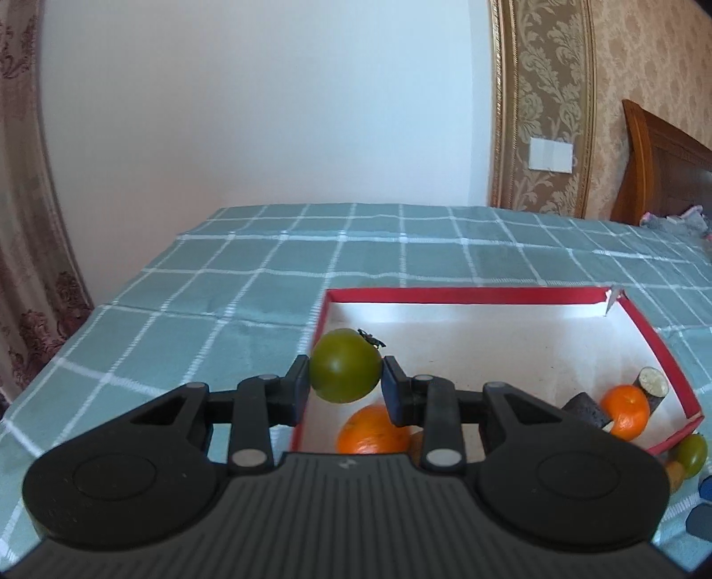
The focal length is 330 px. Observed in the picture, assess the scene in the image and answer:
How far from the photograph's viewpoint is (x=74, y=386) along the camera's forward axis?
22.8 cm

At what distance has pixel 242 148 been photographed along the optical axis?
734 mm

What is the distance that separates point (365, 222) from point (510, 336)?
330 millimetres

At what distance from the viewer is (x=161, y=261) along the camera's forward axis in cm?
44.9

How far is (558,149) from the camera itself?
2.459 feet

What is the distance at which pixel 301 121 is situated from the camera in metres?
0.73

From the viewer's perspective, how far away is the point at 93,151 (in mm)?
643

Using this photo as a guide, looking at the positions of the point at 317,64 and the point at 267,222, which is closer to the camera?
the point at 267,222

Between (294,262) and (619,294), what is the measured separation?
40.0 cm

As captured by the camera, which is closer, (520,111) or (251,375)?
(251,375)

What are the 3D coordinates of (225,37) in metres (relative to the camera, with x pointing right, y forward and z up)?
(-0.290, 0.591, 0.584)

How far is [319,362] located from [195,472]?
0.288ft

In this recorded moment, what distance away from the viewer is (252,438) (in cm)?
6.8

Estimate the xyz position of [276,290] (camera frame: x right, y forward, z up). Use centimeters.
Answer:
(-8.1, 36.9, -0.9)

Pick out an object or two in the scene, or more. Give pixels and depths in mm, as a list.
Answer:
- round green tomato [345,372]: 134 mm

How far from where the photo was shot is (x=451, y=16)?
62.4cm

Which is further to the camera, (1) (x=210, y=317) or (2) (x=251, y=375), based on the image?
(1) (x=210, y=317)

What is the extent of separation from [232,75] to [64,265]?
727 mm
